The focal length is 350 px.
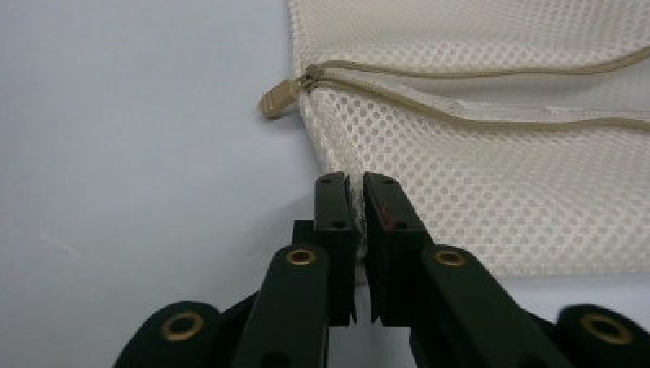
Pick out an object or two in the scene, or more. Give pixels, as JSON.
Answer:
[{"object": "mesh", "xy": [502, 176]}]

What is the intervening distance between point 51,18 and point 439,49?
174 millimetres

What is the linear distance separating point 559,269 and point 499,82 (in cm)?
7.1

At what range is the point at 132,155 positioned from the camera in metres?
0.125

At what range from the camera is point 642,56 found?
0.459ft

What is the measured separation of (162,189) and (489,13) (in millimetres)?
168

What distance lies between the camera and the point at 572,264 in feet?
0.320

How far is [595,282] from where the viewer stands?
10.3 cm

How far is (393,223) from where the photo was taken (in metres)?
0.077

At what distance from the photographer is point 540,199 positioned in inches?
4.03

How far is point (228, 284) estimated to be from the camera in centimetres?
10.4

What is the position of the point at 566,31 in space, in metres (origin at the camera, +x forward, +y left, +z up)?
(0.159, -0.108, 0.068)

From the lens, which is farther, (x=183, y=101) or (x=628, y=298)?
(x=183, y=101)

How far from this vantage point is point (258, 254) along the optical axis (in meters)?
0.109

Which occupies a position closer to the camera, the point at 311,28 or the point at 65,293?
the point at 65,293

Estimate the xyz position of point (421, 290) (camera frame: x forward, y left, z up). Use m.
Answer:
(0.070, -0.019, -0.021)
